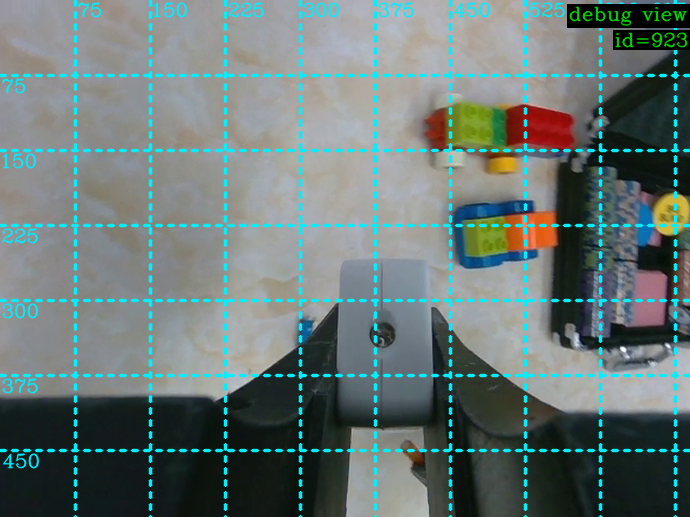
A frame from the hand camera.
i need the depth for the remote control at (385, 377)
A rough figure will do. 9 cm, roughly.
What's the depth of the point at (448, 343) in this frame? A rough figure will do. Somewhere near 11 cm.
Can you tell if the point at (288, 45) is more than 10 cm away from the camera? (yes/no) Yes.
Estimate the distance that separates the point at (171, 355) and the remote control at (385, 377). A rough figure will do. Looks like 25 cm.
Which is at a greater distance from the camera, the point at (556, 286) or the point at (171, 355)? The point at (556, 286).
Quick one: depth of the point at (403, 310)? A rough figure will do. The depth is 10 cm.
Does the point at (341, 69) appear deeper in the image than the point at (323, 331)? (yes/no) Yes.
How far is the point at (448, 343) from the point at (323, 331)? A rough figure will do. Roughly 3 cm.
